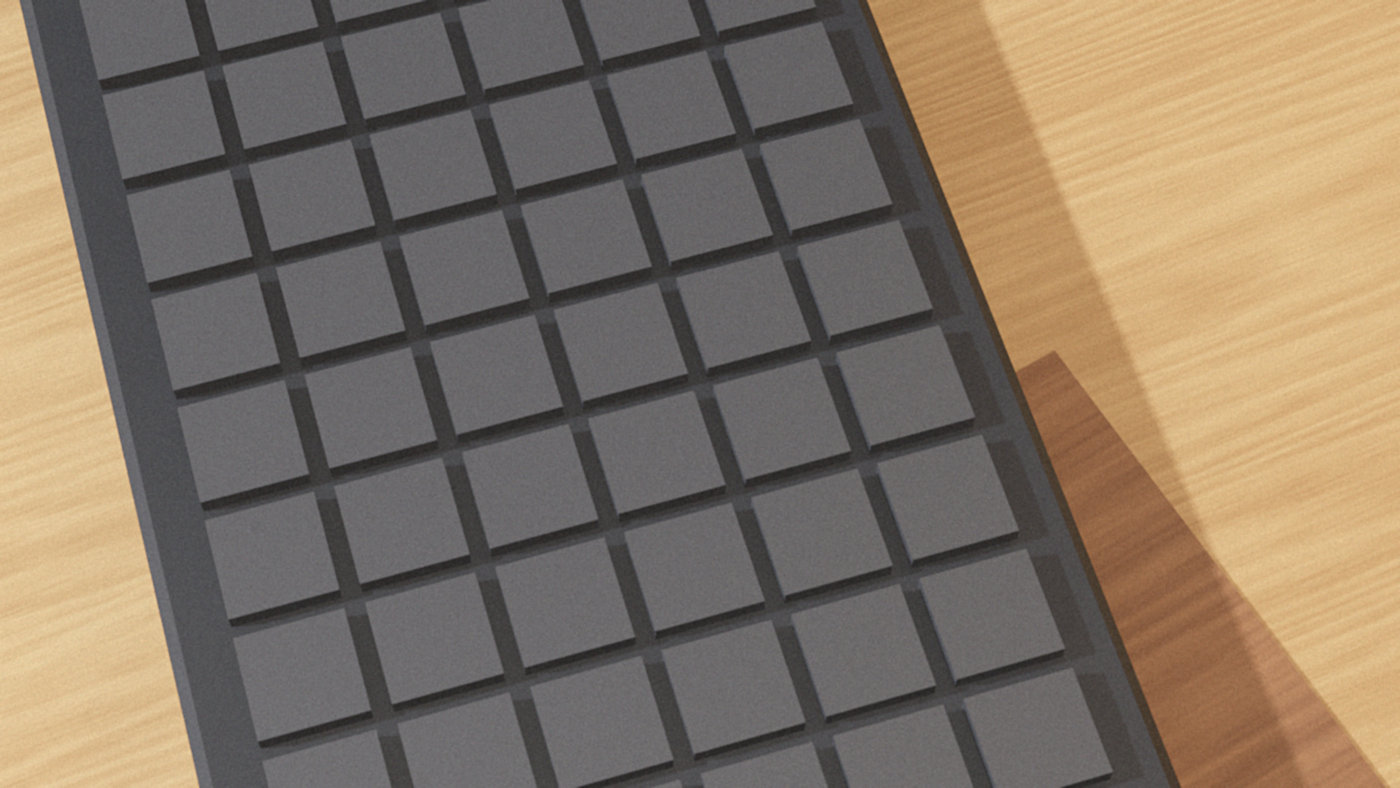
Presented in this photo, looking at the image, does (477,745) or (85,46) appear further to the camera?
(85,46)

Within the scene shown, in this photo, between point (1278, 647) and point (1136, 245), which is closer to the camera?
point (1278, 647)

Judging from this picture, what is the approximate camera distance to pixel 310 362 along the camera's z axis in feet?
1.378

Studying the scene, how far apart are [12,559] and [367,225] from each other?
7.3 centimetres

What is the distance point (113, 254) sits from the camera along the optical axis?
0.430 m

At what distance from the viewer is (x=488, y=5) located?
17.61 inches

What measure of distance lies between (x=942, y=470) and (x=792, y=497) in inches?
0.87

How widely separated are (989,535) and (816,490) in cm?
2.6

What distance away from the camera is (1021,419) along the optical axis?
1.365 feet

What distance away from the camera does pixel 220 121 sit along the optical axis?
441mm

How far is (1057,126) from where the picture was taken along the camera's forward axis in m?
0.457

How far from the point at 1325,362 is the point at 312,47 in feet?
0.540

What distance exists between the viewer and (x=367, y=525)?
1.329ft

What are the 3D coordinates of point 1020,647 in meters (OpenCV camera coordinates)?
(0.045, 0.035, 0.396)

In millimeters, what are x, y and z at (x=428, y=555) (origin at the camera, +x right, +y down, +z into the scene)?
(-39, 23, 403)

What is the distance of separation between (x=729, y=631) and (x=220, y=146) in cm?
11.2

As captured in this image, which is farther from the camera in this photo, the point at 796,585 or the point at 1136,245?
the point at 1136,245

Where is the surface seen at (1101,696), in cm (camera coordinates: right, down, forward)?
(5.6, 4.2, 39.6)

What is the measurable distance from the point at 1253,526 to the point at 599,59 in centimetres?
12.4

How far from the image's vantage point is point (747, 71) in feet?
1.448

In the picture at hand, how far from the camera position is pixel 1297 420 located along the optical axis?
1.418 feet
